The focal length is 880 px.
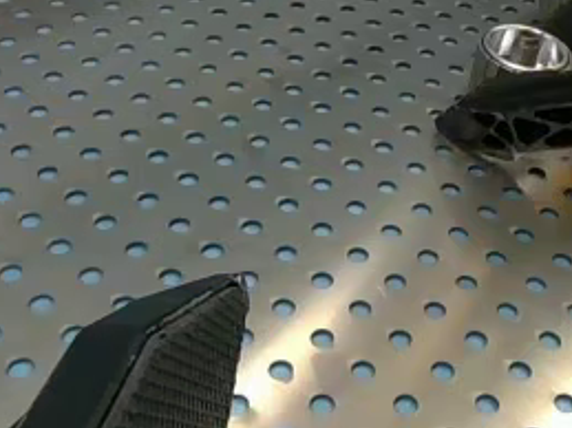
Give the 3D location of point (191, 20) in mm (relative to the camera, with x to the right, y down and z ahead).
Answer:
(-35, -74, 341)

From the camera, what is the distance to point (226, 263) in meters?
0.248

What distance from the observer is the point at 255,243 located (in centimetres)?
25.4

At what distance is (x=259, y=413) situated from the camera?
0.695ft

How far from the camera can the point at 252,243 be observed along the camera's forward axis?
25.4cm

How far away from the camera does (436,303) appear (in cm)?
23.8

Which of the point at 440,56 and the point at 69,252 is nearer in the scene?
the point at 69,252

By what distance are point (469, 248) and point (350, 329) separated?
0.048 meters

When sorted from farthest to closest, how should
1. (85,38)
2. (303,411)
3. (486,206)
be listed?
(85,38)
(486,206)
(303,411)

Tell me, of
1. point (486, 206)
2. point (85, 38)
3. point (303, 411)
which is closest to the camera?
point (303, 411)

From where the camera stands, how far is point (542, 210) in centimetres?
26.7

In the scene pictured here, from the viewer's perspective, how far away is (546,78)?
0.261m

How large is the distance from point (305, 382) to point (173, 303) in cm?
13.0

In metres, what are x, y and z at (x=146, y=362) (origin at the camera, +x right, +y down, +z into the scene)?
(-0.012, 0.013, 0.081)

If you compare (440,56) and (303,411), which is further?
(440,56)

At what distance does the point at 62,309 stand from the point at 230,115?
9.3cm

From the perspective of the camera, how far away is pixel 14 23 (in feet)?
1.091

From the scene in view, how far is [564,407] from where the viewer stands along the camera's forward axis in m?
0.215

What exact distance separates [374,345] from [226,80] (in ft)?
0.412

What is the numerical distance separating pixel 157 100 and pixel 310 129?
52 millimetres

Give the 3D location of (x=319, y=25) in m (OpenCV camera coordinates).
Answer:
(0.013, -0.074, 0.343)

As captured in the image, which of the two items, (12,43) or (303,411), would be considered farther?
(12,43)

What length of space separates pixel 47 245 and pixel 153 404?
0.179 metres
